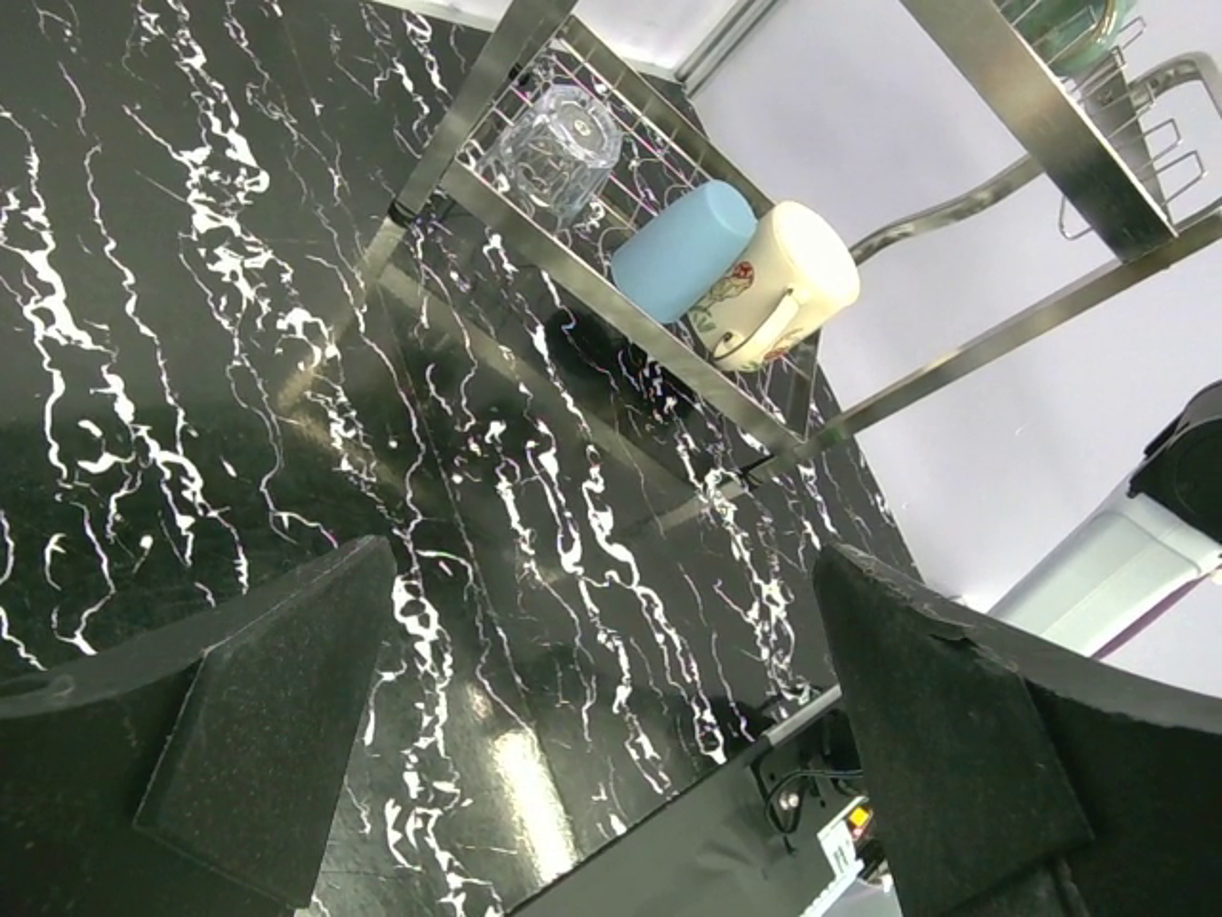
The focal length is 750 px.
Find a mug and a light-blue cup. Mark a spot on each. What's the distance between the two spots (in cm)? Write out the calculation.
Mug: pixel (795, 276), depth ≈ 57.9 cm
Light-blue cup: pixel (680, 253), depth ≈ 56.8 cm
Difference in the image plane ≈ 9.1 cm
Depth difference = 57.9 − 56.8 = 1.1 cm
Straight-line distance = √(difference in the image plane² + depth difference²) = √(9.1² + 1.1²) = 9.2 cm
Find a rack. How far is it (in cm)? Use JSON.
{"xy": [1089, 134], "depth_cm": 40.5}
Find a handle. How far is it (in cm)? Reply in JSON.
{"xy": [774, 325], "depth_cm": 57.3}
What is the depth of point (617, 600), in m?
0.55
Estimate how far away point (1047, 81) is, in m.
0.39
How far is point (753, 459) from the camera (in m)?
0.71
